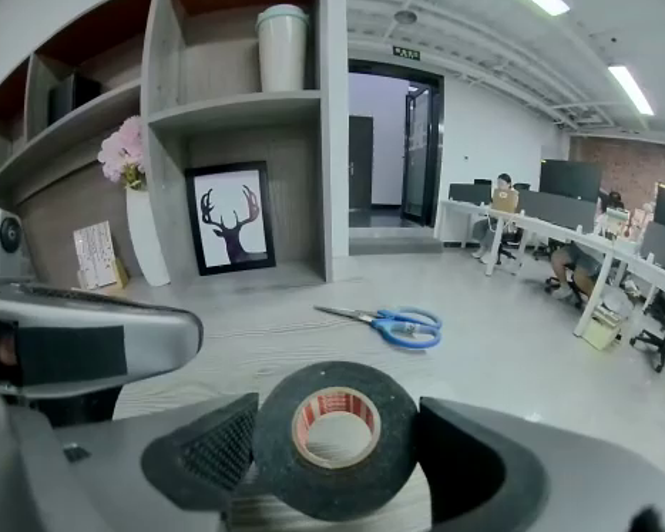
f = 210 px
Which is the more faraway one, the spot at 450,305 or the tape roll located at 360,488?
The spot at 450,305 is further away.
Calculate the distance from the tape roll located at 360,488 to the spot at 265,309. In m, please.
My estimate is 0.239 m.
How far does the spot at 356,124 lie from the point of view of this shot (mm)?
That's 3360 mm.
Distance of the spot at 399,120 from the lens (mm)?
The spot at 399,120 sits about 3266 mm away.
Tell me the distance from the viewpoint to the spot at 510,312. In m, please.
Looks like 1.486 m.
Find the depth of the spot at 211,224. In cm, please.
Somewhere near 37.9 cm.
